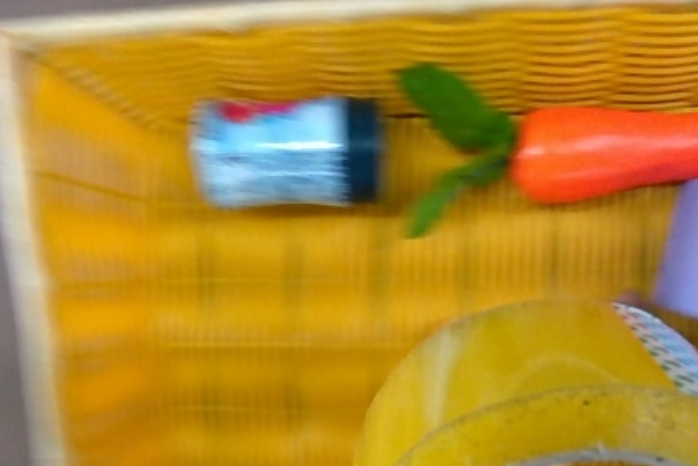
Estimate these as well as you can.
the small can at (306, 150) grasp width: 42 millimetres
camera proximity the small can at (306, 150) vs the yellow basket at (209, 347): The small can
farther item, the tape at (514, 388) vs the carrot at (576, 152): The carrot
est. length of the small can at (306, 150): 79 millimetres
